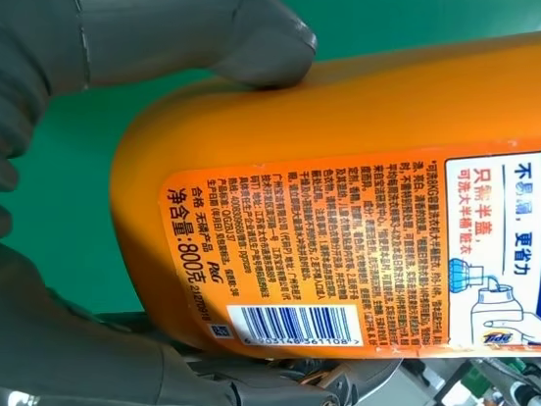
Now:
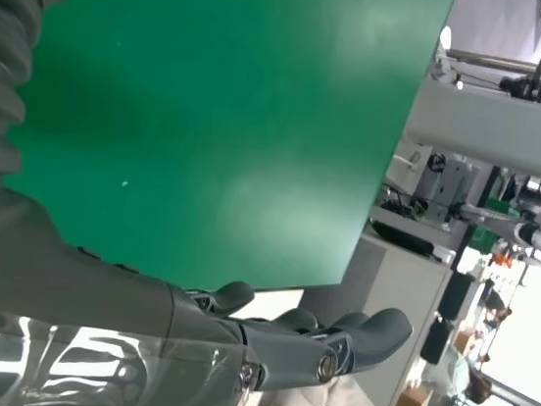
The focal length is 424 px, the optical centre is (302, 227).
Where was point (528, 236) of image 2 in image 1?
[524, 401]
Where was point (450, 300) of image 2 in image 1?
out of view
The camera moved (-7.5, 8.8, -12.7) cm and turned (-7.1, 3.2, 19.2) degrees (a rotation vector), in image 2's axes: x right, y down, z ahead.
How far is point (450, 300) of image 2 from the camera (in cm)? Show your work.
Match in image 1: out of view, so can't triangulate
Estimated depth ≈ 187.8 cm
